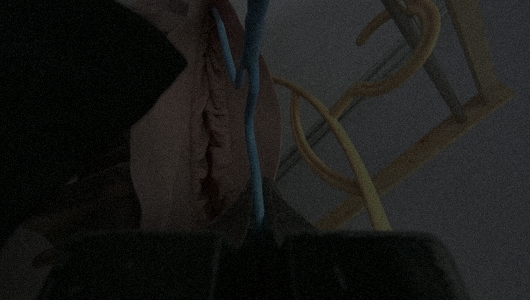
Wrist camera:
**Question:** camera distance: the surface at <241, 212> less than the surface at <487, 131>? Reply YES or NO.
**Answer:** YES

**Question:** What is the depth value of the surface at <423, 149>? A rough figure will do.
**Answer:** 32 centimeters

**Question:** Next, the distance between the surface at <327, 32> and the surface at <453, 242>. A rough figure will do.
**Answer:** 40 centimeters

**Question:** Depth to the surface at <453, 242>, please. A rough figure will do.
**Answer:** 43 centimeters

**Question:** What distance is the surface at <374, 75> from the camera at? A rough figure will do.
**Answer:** 56 centimeters

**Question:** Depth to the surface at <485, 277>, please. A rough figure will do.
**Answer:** 39 centimeters

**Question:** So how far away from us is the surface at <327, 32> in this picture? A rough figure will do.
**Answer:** 46 centimeters

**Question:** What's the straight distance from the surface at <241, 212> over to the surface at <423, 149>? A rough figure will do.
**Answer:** 31 centimeters

